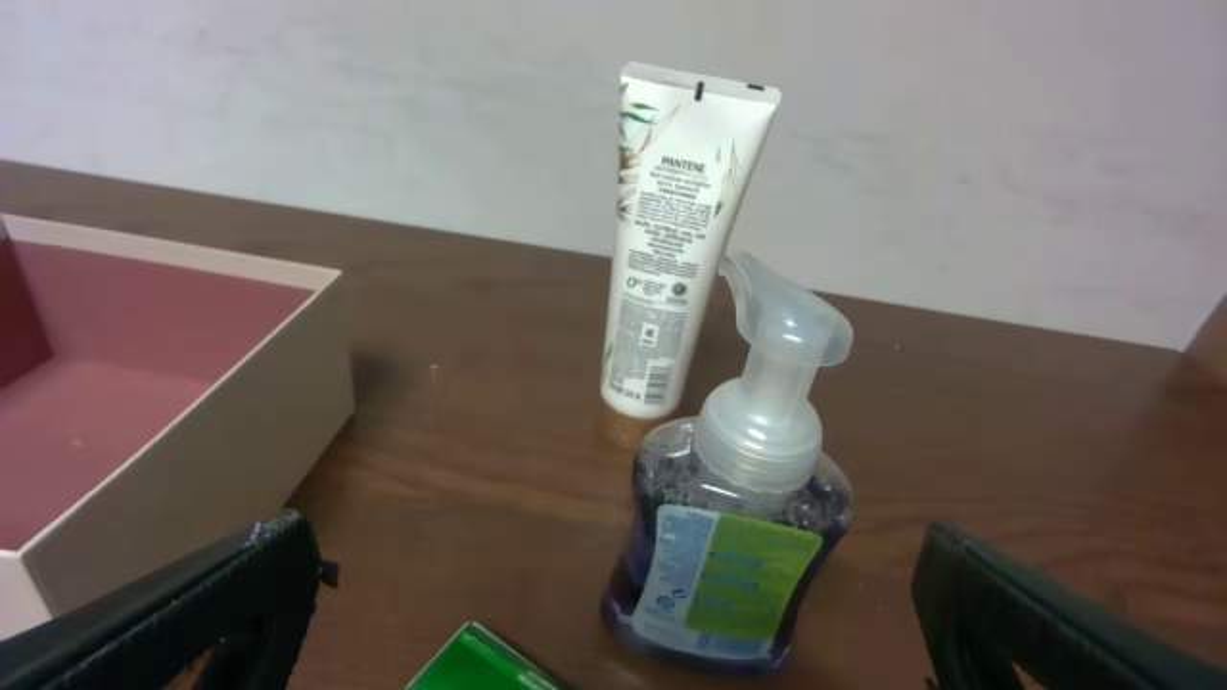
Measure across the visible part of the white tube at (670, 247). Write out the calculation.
Actual size ~ 20.6 cm
Opposite edges: (635, 445), (702, 75)
Size in the image = sqrt((702 - 635)**2 + (445 - 75)**2) = 376 px
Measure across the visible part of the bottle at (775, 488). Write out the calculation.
Actual size ~ 7.7 cm
Opposite edges: (650, 433), (850, 521)
Size in the image = sqrt((850 - 650)**2 + (521 - 433)**2) = 219 px
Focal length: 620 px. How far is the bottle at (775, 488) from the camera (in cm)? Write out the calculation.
Distance = focal length * actual size / size in the image = 620 * 7.7 / 219 = 21.8 cm
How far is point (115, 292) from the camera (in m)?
0.35
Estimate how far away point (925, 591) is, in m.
0.09
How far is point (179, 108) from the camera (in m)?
0.58
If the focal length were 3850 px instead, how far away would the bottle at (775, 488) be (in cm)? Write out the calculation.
Distance = focal length * actual size / size in the image = 3850 * 7.7 / 219 = 135.4 cm
